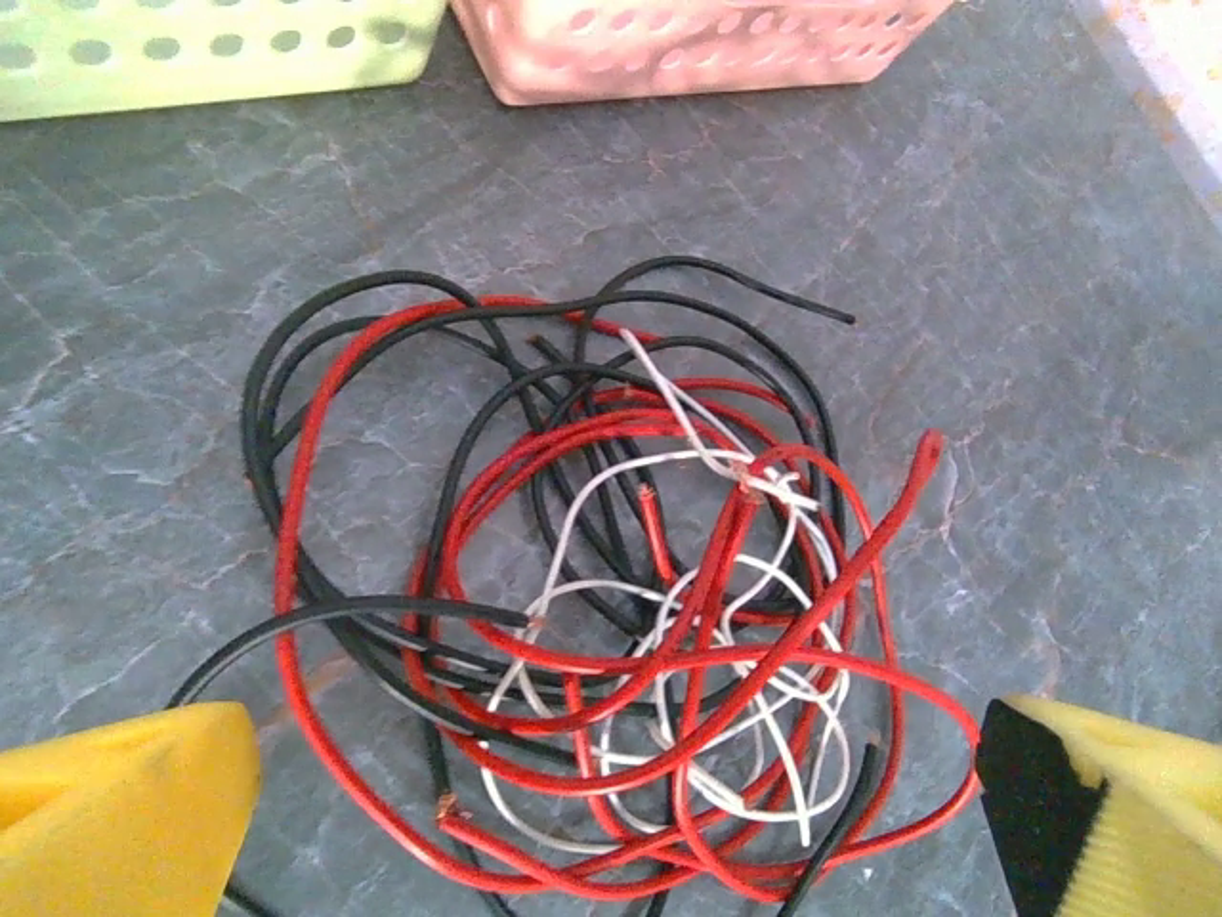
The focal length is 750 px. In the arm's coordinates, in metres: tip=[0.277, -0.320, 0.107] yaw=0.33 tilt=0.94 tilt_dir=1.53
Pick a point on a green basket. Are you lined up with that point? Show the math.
Green basket: at (73, 56)
Where the gripper would land if lowered straight down: (453, 754)
Offset right in the picture ≈ -0.100 m
Offset up in the picture ≈ 0.144 m
Picture right, in the arm's axes = (cos(yaw), sin(yaw)) = (cos(0.33), sin(0.33)) = (0.946, 0.324)
Picture up, in the arm's axes = (-sin(yaw), cos(yaw)) = (-0.324, 0.946)
Move = offset right · picture right + offset up · picture up = -0.100 · (0.946, 0.324) + 0.144 · (-0.324, 0.946) = (-0.141, 0.104) m
Target = tip + move = (0.277, -0.320) + (-0.141, 0.104) = (0.136, -0.216) m
Distance to move = √((-0.141)² + 0.104²) = 0.175 m
Lined up (within 0.02 m)? 0.175 ≥ 0.02, so no
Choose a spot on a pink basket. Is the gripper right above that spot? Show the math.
Pink basket: at (541, 48)
Where the gripper would land if lowered straight down: (453, 754)
Offset right in the picture ≈ 0.007 m
Offset up in the picture ≈ 0.193 m
Picture right, in the arm's axes = (cos(yaw), sin(yaw)) = (cos(0.33), sin(0.33)) = (0.946, 0.324)
Picture up, in the arm's axes = (-sin(yaw), cos(yaw)) = (-0.324, 0.946)
Move = offset right · picture right + offset up · picture up = 0.007 · (0.946, 0.324) + 0.193 · (-0.324, 0.946) = (-0.056, 0.185) m
Target = tip + move = (0.277, -0.320) + (-0.056, 0.185) = (0.221, -0.135) m
Distance to move = √((-0.056)² + 0.185²) = 0.193 m
Lined up (within 0.02 m)? 0.193 ≥ 0.02, so no
